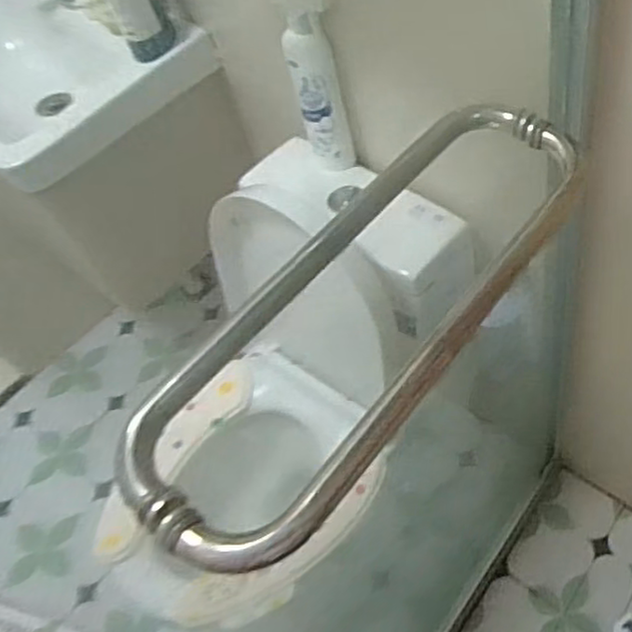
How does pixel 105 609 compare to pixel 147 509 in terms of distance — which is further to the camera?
pixel 105 609

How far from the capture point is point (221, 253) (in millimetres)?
1127

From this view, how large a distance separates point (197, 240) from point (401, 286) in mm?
554

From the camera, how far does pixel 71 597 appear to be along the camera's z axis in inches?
69.77

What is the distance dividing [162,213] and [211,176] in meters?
0.113

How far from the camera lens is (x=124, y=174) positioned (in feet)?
3.889

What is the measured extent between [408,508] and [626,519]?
1.520 ft

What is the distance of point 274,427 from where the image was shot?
4.380 ft

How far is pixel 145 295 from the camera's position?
1436 millimetres

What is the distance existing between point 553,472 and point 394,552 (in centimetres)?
36.9

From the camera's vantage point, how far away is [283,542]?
47.1cm

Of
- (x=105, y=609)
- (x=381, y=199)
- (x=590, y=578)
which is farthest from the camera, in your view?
(x=105, y=609)

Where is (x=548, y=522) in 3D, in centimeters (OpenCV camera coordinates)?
(49.2, 43.1, 139.9)

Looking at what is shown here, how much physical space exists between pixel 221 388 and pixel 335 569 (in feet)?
1.639

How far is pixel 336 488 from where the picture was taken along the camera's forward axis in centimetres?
47.6

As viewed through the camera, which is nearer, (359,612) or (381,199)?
(381,199)

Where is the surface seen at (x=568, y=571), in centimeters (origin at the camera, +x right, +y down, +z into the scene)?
(51.1, 51.3, 133.9)

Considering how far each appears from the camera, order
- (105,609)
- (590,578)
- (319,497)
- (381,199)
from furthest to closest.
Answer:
(105,609), (590,578), (381,199), (319,497)

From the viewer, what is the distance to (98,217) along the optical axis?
120.2cm

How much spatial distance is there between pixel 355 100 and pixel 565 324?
454mm

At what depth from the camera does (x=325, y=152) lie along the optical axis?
1064 millimetres

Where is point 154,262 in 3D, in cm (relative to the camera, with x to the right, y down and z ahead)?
(-27.1, -10.5, 135.8)
